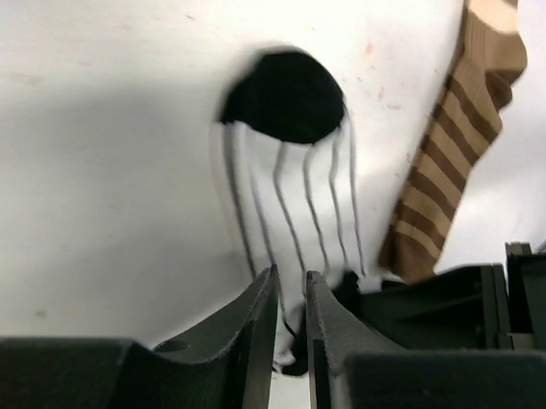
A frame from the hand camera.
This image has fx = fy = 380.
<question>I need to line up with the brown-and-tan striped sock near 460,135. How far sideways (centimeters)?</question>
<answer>12.1 cm right</answer>
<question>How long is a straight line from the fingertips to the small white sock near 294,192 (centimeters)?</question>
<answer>5.9 cm</answer>
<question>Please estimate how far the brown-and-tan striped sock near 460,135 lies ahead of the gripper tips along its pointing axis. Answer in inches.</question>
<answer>6.3 in</answer>
